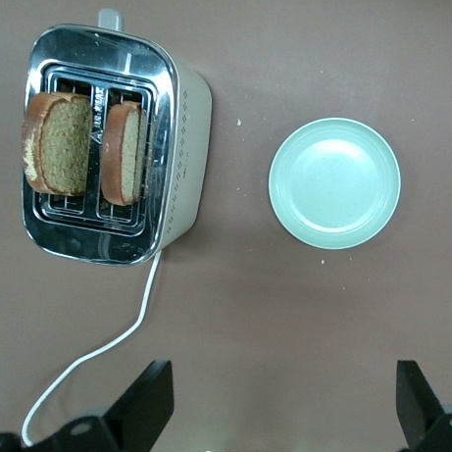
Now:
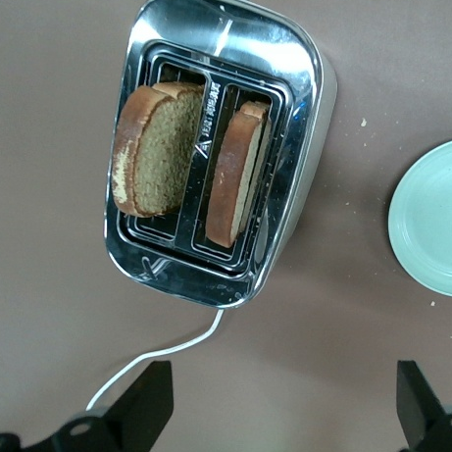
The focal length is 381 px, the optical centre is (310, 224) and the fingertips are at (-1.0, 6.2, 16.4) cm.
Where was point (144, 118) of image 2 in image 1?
[44, 112]
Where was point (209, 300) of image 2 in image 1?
[117, 258]
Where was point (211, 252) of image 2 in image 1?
[113, 218]
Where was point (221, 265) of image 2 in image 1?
[122, 227]
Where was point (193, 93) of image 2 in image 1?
[85, 99]
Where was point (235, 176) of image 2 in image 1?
[117, 144]
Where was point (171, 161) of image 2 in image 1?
[73, 151]
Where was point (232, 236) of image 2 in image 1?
[125, 197]
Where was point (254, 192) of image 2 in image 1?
[141, 166]
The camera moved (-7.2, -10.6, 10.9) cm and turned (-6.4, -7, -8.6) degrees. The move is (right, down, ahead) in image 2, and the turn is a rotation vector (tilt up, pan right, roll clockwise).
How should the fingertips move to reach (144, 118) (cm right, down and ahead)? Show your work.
In image 1: (44, 112)
Lens distortion: small
Without the rotation = (44, 112) rotated by (6.4, 7, 8.6) degrees = (120, 39)
Parallax in y = 39 − 118 = -79 px
Pixels from centre = 39 − 224 = -185 px
Depth = (focal length × move down − pixels from centre × move ahead) ÷ parallax = (381 × (-10.6) − (-185) × 10.9) ÷ (-79) = (-4038.6 − (-2016.5)) ÷ (-79) = -2022.1 ÷ (-79) = 25.6 cm
Right of the camera = (x − centre x) × depth ÷ focal length = (144 − 310) × 25.6 ÷ 381 = -11.2 cm
Down from the camera = (y − centre y) × depth ÷ focal length = (118 − 224) × 25.6 ÷ 381 = -7.1 cm
From the fingertips = (right, down, depth) − fingertips = (-11.2, -7.1, 25.6) − (-1.0, 6.2, 16.4) = (-10.2, -13.3, 9.2) cm
Between the fingers? no
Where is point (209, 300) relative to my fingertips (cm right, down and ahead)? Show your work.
In image 1: (117, 258)
Lens distortion: small
Without the rotation = (117, 258) rotated by (6.4, 7, 8.6) degrees = (173, 190)
Parallax in y = 190 − 300 = -110 px
Pixels from centre = 190 − 224 = -34 px
Depth = (focal length × move down − pixels from centre × move ahead) ÷ parallax = (381 × (-10.6) − (-34) × 10.9) ÷ (-110) = (-4038.6 − (-370.6)) ÷ (-110) = -3668 ÷ (-110) = 33.3 cm
Right of the camera = (x − centre x) × depth ÷ focal length = (209 − 310) × 33.3 ÷ 381 = -8.8 cm
Down from the camera = (y − centre y) × depth ÷ focal length = (300 − 224) × 33.3 ÷ 381 = 6.6 cm
From the fingertips = (right, down, depth) − fingertips = (-8.8, 6.6, 33.3) − (-1.0, 6.2, 16.4) = (-7.8, 0.4, 16.9) cm
Between the fingers? no
